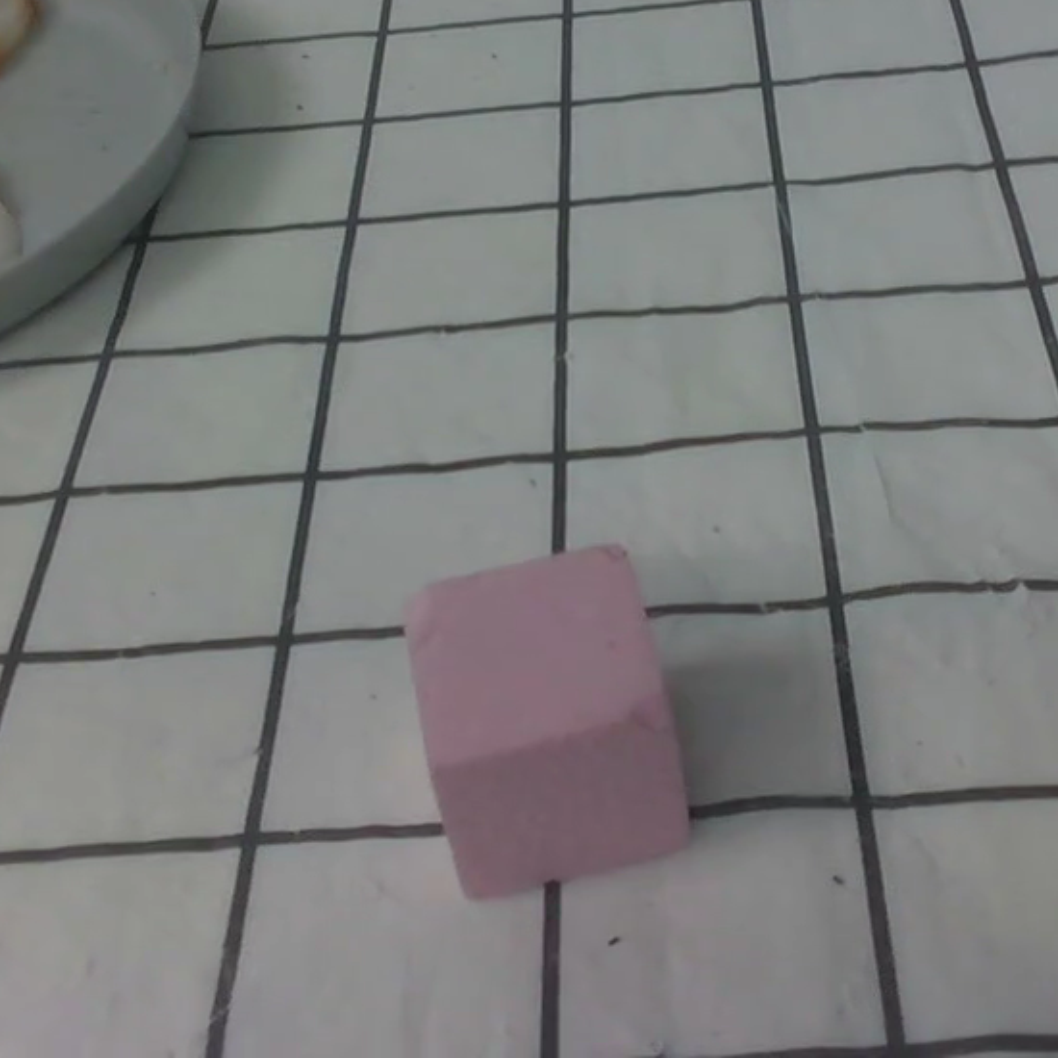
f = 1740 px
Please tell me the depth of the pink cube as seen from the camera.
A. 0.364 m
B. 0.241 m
B
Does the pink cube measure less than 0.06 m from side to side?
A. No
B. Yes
B
